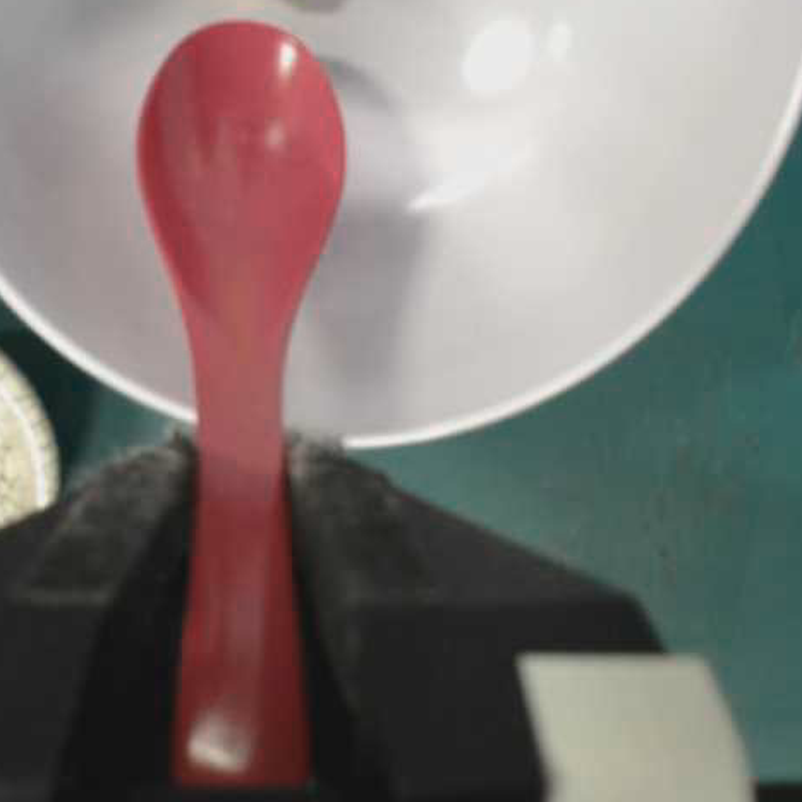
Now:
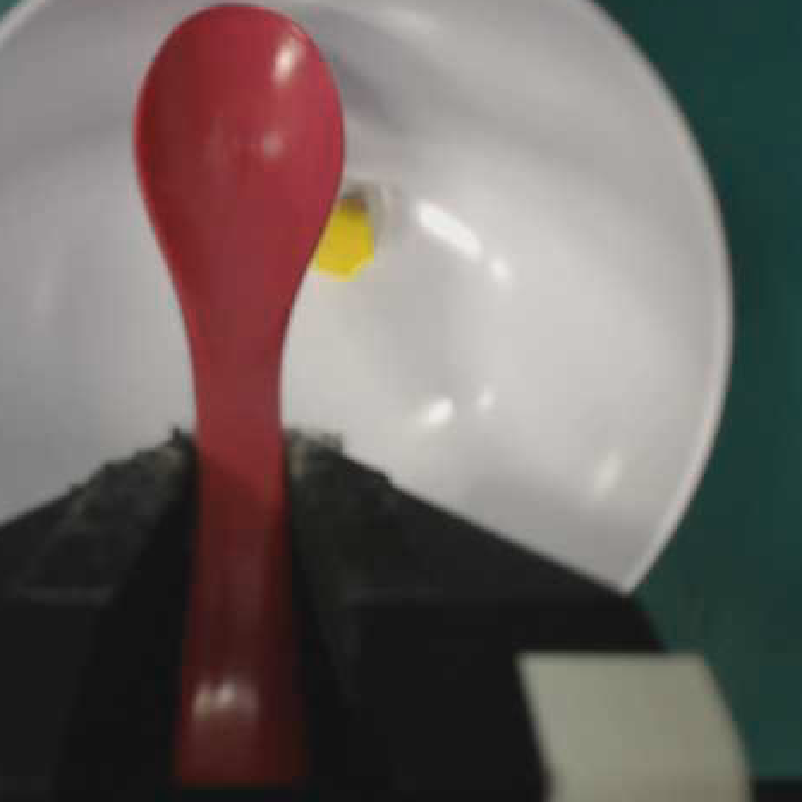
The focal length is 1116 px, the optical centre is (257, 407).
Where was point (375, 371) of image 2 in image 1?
[426, 63]
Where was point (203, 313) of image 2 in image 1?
moved
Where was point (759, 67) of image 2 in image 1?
out of view
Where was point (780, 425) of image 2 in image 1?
out of view
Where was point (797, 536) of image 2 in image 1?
out of view
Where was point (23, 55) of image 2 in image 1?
out of view
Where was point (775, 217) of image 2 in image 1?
out of view
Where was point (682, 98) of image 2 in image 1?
out of view
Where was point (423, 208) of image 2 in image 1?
out of view
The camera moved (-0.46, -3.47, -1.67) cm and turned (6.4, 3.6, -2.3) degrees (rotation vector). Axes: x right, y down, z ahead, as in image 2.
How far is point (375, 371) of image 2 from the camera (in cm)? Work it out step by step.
Same point in image 1: (426, 63)
Lens distortion: small
Corrected for the turn = (426, 63) rotated by (-6.4, -3.6, 2.3) degrees = (362, 203)
Shift in y = 203 - 371 = -168 px
Pixels from centre = 203 - 407 = -204 px
Depth = (focal length × move down - pixels from centre × move ahead) / shift = (1116 × (-3.47) - (-204) × (-1.67)) / (-168) = (-3872.52 - 340.68) / (-168) = -4213.2 / (-168) = 25.1 cm
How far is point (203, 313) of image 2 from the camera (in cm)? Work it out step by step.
Same point in image 1: it moved, so can't triangulate
Depth ≈ 16.1 cm
